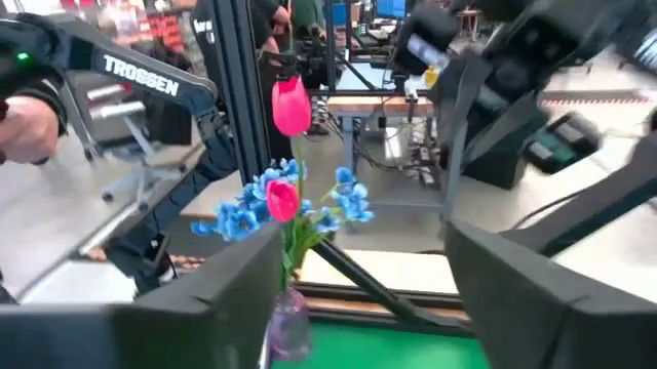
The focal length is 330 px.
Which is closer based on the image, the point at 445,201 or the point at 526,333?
the point at 526,333

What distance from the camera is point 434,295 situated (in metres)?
0.574

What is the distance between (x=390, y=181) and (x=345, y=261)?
1836 mm

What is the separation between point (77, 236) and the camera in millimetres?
2345

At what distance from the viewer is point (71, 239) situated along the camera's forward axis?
91.08 inches

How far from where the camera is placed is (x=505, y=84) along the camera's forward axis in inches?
10.73

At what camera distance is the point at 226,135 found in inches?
17.69

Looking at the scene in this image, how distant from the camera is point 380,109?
1692 millimetres

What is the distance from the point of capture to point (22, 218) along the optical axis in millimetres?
2586

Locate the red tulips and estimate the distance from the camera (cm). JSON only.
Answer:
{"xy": [282, 200], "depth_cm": 32.3}

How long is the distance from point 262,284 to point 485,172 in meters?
2.734

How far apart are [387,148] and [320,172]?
1.938ft

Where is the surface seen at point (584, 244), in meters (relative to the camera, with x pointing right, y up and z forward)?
(1.477, -0.361, 1.895)

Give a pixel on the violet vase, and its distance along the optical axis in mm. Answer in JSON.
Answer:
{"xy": [290, 327], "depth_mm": 477}

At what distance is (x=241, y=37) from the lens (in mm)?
350

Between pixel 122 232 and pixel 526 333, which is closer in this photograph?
pixel 526 333

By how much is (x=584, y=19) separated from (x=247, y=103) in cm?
31.1

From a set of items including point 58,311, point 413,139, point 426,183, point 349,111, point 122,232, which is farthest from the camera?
point 413,139

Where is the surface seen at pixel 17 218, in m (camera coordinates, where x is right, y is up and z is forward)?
(-2.425, -0.293, 2.590)
